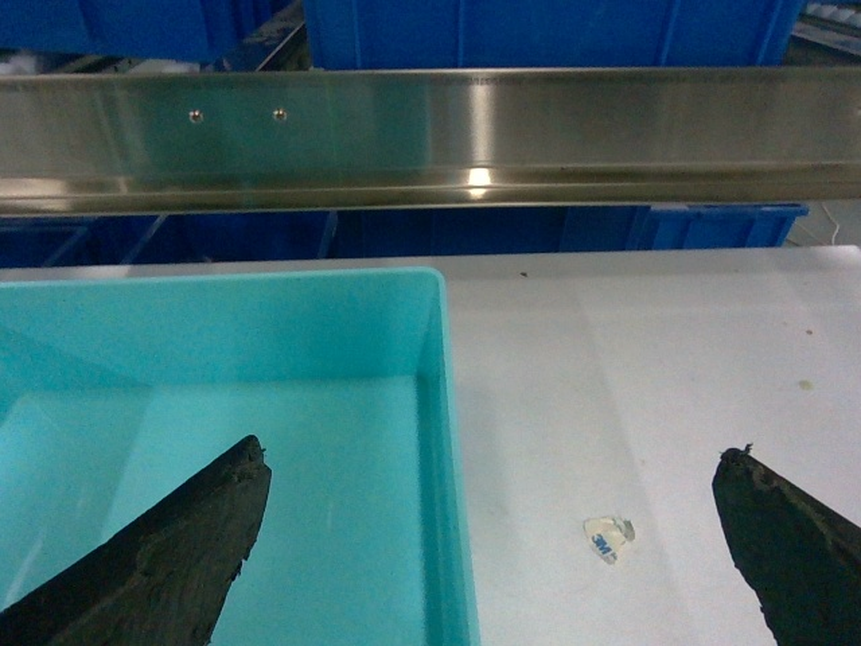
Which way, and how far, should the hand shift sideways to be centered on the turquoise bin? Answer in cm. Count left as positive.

+23

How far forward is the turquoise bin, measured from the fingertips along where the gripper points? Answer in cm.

23

